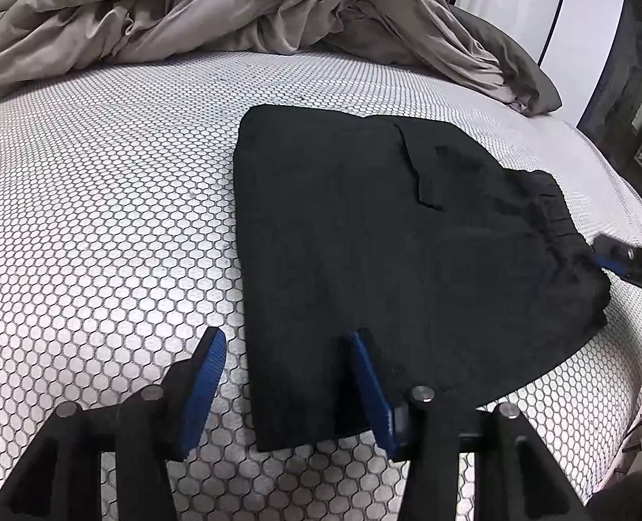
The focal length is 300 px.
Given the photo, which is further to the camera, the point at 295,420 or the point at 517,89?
the point at 517,89

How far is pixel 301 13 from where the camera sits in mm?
446

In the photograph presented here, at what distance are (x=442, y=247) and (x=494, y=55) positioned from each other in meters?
0.861

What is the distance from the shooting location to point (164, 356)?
4.89 inches

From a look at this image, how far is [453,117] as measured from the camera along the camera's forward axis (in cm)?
44.3

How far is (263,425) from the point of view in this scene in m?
0.111

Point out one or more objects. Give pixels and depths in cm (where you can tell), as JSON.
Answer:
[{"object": "mattress", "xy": [74, 218]}, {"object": "crumpled grey duvet", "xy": [197, 10], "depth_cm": 35.3}]

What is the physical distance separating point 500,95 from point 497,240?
29.90 inches

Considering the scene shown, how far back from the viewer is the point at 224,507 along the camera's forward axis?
0.298ft

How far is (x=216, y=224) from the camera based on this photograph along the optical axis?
18.5 cm

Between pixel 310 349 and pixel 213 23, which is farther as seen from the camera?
pixel 213 23

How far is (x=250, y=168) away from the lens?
18.7cm

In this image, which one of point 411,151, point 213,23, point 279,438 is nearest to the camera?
point 279,438

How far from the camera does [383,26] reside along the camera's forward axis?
522 mm

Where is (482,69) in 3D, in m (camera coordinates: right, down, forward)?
(0.454, -0.511, 0.616)

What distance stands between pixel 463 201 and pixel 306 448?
209mm

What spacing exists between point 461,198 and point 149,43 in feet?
1.760

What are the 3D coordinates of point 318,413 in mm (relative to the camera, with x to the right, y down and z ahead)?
(0, 64, 117)
